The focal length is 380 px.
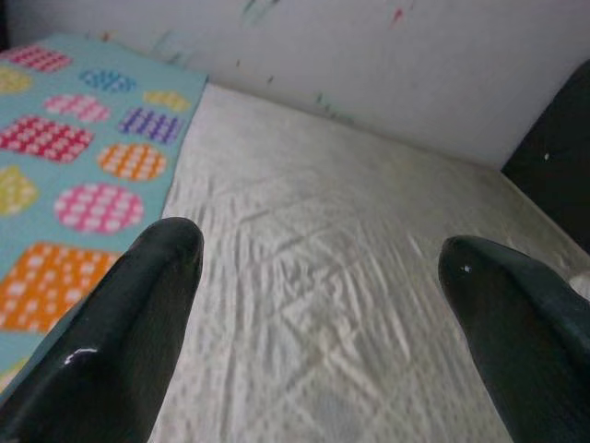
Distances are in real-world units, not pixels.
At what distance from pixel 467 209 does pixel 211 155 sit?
781mm

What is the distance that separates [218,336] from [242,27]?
101.1 centimetres

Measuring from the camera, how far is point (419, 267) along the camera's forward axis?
79.3 centimetres

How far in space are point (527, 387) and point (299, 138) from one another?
3.514 feet

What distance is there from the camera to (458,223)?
1032mm

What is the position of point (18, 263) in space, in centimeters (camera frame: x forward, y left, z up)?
(47.1, 35.1, -5.1)

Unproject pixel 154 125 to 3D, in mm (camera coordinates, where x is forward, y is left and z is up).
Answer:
(860, 330, 223)

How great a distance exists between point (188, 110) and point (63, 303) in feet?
2.17

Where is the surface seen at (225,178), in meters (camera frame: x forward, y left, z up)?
(0.795, 0.153, 0.093)

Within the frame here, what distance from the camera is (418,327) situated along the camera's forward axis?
639mm

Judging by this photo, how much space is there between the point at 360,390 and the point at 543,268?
477 millimetres

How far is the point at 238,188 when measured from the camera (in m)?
0.78

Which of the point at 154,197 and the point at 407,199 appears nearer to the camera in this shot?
the point at 154,197

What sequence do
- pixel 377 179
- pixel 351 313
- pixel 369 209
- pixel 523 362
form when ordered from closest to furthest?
1. pixel 523 362
2. pixel 351 313
3. pixel 369 209
4. pixel 377 179

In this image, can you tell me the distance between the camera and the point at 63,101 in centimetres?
79.7

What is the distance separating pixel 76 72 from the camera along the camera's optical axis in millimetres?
918

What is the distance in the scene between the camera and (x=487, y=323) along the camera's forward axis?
0.08 meters

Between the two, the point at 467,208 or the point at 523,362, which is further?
the point at 467,208

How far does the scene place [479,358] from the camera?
0.278ft

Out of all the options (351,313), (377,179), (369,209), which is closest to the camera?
(351,313)

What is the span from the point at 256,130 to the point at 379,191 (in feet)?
1.24

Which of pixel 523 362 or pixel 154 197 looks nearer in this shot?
pixel 523 362

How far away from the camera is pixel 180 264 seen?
3.26 inches
